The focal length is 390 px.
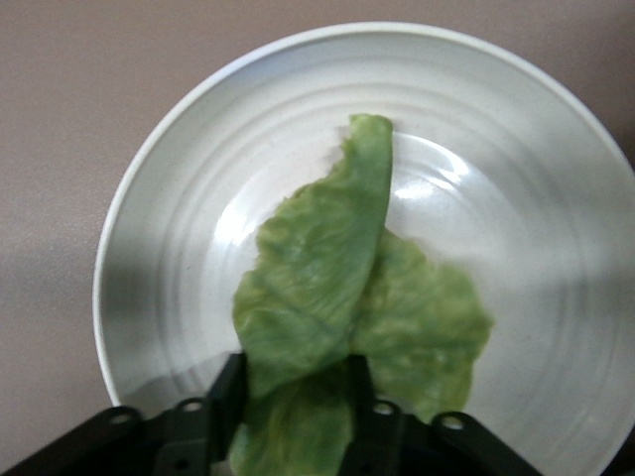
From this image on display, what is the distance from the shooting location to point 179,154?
13.3cm

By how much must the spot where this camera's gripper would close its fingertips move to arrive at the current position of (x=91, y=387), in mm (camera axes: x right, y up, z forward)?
(-89, -1, 1)

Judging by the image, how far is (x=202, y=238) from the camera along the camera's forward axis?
0.15m

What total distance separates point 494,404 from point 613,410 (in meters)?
0.04

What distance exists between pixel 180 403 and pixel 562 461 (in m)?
0.14

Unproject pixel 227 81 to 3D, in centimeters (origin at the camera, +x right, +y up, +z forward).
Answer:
(-3.0, 5.2, 12.5)

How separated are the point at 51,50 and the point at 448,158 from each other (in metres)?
0.16

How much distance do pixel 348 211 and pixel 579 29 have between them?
0.370 ft

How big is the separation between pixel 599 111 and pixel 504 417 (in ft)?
0.41

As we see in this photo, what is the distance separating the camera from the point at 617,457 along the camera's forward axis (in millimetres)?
159

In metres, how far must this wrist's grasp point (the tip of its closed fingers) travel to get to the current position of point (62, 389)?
0.10

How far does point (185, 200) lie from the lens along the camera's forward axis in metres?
0.14

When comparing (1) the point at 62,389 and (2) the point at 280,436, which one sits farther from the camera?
(1) the point at 62,389

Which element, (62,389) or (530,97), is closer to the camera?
(530,97)

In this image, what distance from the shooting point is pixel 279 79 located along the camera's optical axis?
0.13 m

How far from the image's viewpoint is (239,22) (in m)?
0.15

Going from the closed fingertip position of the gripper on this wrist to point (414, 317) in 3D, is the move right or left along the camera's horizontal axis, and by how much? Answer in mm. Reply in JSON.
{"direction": "right", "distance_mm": 45}

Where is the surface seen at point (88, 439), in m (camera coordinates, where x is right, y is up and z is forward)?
(-0.060, -0.051, 0.098)

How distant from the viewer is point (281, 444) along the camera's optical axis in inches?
5.44

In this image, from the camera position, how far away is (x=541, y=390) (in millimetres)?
149

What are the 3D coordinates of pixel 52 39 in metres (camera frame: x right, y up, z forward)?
(-0.106, 0.080, 0.150)

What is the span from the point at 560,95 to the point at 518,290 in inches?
2.79

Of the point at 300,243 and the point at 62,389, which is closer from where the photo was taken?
the point at 300,243

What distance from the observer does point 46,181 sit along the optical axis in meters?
0.16
